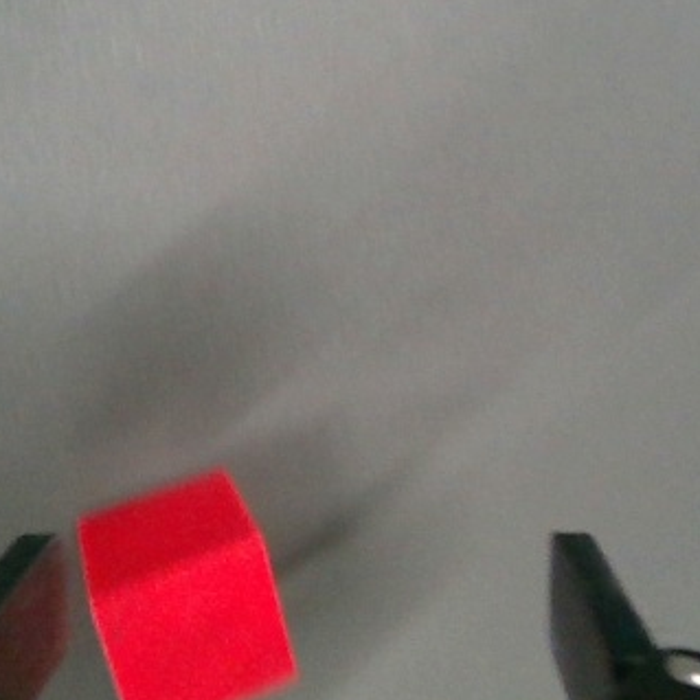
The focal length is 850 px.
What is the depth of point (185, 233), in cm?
18.7
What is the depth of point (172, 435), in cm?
19.3
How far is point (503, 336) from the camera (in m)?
0.220
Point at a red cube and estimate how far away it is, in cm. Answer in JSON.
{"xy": [181, 591], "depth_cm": 15.6}
